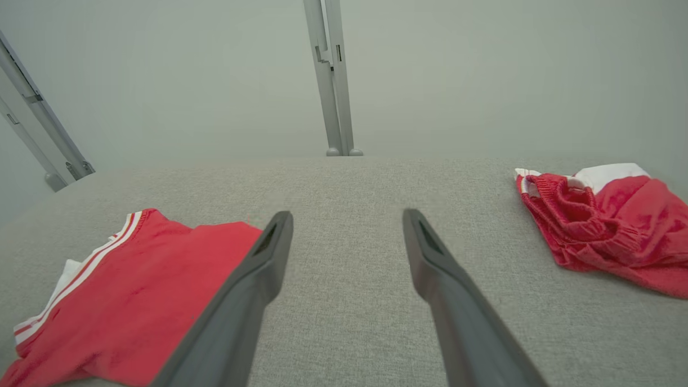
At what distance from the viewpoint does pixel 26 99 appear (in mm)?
861

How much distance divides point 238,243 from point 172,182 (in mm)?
272

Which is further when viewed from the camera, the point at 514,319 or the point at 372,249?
the point at 372,249

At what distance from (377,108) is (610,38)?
0.482 metres

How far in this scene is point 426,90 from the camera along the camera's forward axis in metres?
0.659

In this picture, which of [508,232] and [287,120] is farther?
[287,120]

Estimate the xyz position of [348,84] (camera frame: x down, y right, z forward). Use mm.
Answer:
(-269, 10, 686)

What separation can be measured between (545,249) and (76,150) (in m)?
1.436

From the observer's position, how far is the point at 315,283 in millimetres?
260

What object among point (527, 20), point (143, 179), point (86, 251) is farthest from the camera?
point (527, 20)

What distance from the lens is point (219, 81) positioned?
753 mm

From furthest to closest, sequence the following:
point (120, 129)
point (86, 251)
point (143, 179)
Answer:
point (120, 129), point (143, 179), point (86, 251)

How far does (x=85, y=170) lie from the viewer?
103.4cm

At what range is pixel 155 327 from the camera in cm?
20.9

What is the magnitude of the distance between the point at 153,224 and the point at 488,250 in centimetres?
37.3

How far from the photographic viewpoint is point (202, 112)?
0.820 m

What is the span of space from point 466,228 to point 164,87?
0.896m

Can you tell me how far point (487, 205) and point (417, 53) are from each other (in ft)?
1.431

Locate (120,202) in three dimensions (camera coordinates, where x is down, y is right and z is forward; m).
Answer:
(0.015, -0.361, 0.430)

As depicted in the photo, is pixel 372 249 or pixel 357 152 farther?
pixel 357 152

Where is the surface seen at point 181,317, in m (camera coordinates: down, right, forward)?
(0.099, -0.130, 0.215)

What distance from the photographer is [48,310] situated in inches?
9.50

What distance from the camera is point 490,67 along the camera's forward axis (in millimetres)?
605
